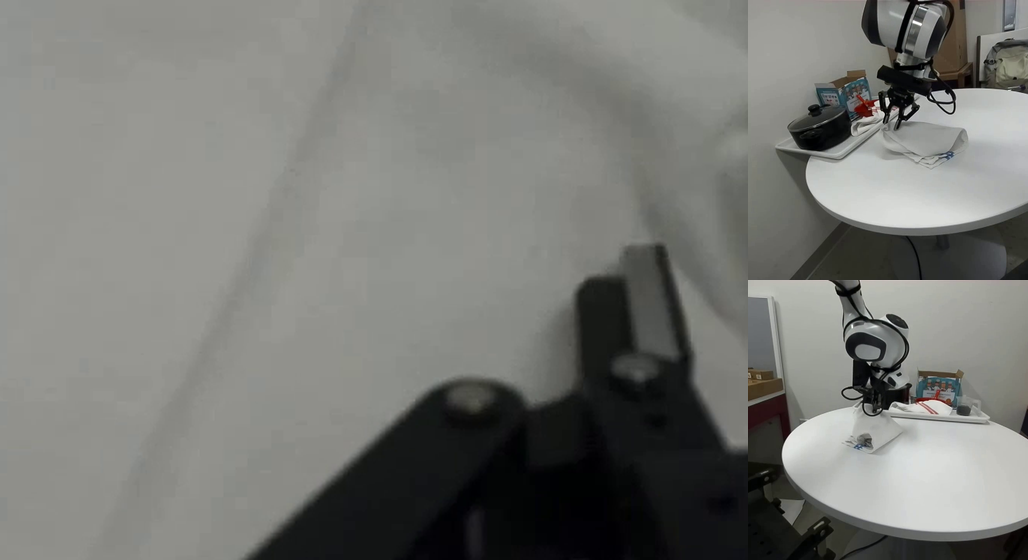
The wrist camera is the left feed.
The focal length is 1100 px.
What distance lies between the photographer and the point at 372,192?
189 mm

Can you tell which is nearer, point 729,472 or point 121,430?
point 729,472

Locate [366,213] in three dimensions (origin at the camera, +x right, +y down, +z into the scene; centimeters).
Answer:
(-0.1, -1.1, 18.9)

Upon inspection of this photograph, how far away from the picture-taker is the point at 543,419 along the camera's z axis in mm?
126

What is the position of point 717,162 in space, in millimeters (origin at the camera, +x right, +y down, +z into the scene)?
(57, -19, 176)

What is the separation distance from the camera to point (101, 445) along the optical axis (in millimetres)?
186

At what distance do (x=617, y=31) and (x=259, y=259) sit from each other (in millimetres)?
71

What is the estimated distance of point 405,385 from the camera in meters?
0.191

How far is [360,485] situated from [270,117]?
9.1 centimetres

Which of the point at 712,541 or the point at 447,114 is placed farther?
the point at 447,114

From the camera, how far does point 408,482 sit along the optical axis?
108mm

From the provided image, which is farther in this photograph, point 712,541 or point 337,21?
point 337,21

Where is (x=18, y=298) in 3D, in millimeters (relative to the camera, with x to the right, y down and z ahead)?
(-54, 2, 183)

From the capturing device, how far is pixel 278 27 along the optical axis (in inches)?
7.25

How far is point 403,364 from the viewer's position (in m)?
0.190

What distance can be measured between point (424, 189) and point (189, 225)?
0.039 m

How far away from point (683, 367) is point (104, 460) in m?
0.099

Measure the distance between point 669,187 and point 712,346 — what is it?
28 millimetres

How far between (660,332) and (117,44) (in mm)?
99

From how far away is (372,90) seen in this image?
18.7 cm

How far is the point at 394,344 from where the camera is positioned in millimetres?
190
